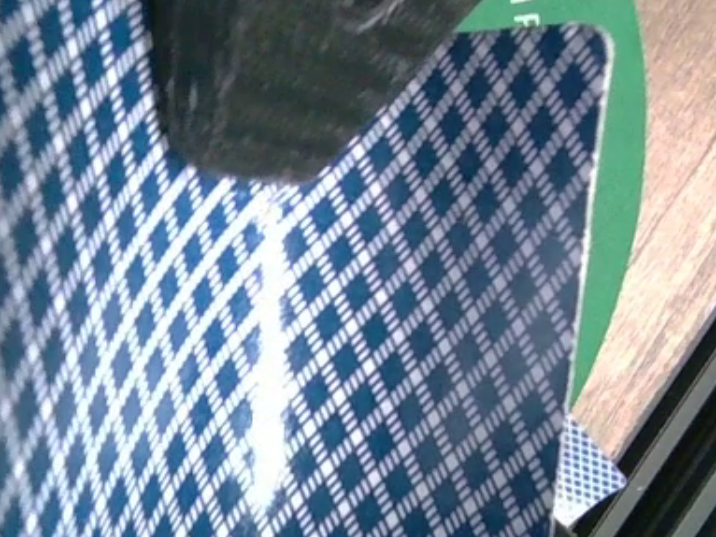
Comparing the point at (68, 34) with the point at (662, 120), the object at greater depth is the point at (662, 120).
Comparing the point at (653, 498) with the point at (520, 528), the object at greater depth is the point at (653, 498).
Comparing the point at (698, 130) with the point at (399, 210), the object at greater depth is the point at (698, 130).
Measured in 3D, the distance from the point at (658, 234) to the point at (698, 130) is five centimetres.
Relative to the camera, the point at (658, 234) sits at a depth of thirty-two centimetres.
